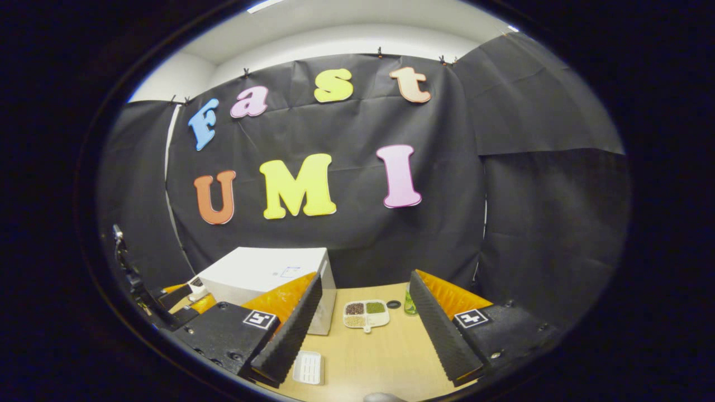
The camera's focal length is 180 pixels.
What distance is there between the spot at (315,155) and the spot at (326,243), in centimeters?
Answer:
44.9 centimeters
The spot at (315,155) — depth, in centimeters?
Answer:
76.0 centimeters
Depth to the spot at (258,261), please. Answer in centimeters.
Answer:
52.3 centimeters
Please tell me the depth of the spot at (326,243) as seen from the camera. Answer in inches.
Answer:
30.6 inches
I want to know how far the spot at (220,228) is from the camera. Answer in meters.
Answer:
0.704 meters
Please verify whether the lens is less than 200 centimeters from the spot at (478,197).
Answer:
yes
